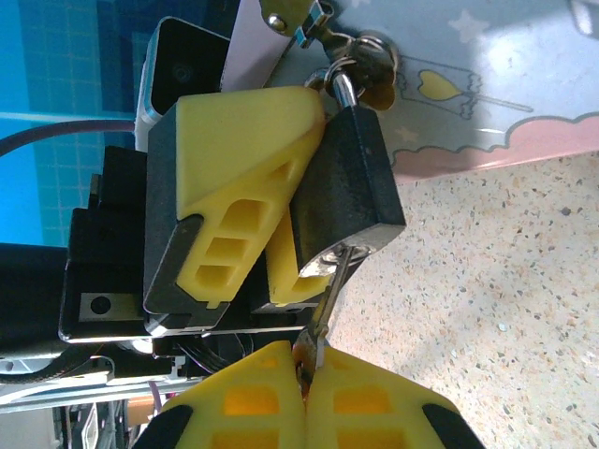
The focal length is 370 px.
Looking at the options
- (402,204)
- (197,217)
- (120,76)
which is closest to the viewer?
(197,217)

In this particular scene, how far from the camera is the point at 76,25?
602 mm

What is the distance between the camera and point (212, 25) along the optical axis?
0.660m

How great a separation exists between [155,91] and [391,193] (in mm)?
117

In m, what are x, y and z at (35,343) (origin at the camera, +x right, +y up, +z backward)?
(-0.120, -0.052, -0.164)

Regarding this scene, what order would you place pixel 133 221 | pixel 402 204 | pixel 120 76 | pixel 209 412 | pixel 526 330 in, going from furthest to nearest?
pixel 120 76, pixel 402 204, pixel 526 330, pixel 133 221, pixel 209 412

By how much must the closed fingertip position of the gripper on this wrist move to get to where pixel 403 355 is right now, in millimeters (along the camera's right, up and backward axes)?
(71, -55, -164)

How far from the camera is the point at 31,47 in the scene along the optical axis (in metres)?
0.592

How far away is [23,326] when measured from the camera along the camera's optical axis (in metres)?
0.160

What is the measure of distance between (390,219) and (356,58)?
45mm

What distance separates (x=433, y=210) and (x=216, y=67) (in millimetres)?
149

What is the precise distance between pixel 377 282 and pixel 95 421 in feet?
13.788

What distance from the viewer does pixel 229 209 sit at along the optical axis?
88 millimetres

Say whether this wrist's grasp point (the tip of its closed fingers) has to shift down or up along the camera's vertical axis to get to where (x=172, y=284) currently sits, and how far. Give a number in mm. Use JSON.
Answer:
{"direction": "up", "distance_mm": 19}

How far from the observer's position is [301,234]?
91 mm

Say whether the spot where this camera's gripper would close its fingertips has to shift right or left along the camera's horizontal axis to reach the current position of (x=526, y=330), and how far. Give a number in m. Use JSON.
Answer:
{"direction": "right", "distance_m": 0.100}

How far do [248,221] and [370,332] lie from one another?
243 millimetres

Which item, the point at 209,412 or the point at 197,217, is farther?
the point at 197,217

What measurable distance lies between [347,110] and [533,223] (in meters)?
0.126

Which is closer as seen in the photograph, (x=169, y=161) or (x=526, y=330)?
(x=169, y=161)

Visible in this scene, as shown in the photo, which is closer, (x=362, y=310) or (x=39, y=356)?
(x=39, y=356)

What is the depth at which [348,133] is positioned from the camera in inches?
2.99

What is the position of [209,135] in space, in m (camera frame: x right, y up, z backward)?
(-0.022, 0.022, -0.087)

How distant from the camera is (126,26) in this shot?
622 mm

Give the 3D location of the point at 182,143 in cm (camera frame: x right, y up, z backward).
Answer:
(-2.8, 2.0, -8.7)

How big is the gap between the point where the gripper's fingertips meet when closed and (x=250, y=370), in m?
0.021

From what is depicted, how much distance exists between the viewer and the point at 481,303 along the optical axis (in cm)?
18.8
